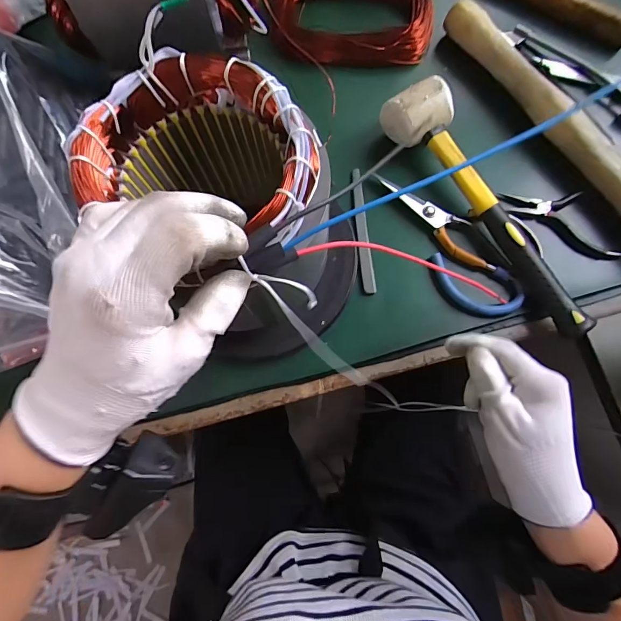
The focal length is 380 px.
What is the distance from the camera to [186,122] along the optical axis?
0.836 ft

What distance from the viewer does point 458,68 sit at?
0.427 m

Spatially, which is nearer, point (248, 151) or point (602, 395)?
point (248, 151)

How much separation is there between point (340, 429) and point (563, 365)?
24.63 inches

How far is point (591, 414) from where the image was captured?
1.847 feet

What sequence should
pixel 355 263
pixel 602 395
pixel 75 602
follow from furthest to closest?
pixel 75 602 > pixel 602 395 > pixel 355 263

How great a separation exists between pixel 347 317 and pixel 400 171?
0.183 meters

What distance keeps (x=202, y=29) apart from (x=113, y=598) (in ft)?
4.270

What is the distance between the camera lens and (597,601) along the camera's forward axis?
0.244 metres

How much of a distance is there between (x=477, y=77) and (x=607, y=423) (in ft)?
1.627

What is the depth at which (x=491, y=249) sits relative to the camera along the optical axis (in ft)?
1.200

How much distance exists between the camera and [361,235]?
37.5cm

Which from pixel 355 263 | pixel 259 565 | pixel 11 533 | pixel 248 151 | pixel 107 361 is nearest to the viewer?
pixel 107 361

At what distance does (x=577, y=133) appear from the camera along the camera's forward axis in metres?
0.361

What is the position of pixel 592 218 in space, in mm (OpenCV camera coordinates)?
(281, -92, 375)

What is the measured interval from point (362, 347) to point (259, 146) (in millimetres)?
195

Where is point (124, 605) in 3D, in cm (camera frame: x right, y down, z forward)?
(-50.0, 79.2, 100.8)

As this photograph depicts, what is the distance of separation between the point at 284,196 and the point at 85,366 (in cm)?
12.4

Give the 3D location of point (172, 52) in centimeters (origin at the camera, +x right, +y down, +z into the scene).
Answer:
(-8.2, -15.4, 22.4)

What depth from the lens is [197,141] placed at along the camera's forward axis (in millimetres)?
262

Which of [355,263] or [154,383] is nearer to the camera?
[154,383]

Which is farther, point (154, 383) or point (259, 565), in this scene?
point (259, 565)

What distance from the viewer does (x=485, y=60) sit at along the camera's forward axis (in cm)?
39.4
